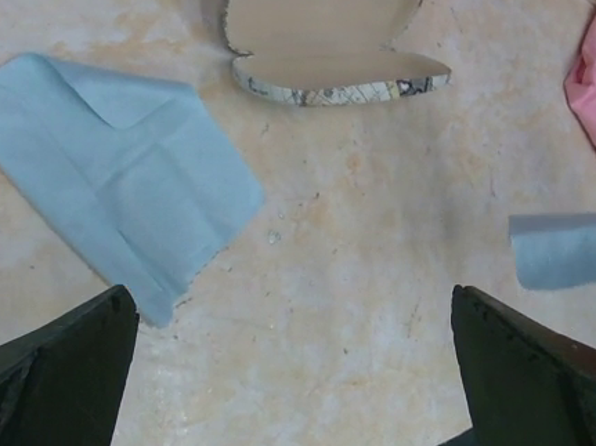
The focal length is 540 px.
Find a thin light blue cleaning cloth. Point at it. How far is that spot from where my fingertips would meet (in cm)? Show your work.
Where the fingertips would meet: pixel (294, 300), depth ≈ 14.9 cm
Thin light blue cleaning cloth: pixel (122, 160), depth ≈ 27.2 cm
Ahead = object depth − fingertip depth = 27.2 − 14.9 = 12.3 cm
Right of the fingertips ≈ -8.6 cm
Down from the fingertips ≈ -5.5 cm
Straight-line distance = √(ahead² + right² + down²) = √(12.3² + (-8.6)² + (-5.5)²) = 16.0 cm
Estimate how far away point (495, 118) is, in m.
0.476
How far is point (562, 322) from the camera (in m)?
0.507
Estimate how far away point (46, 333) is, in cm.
10.8
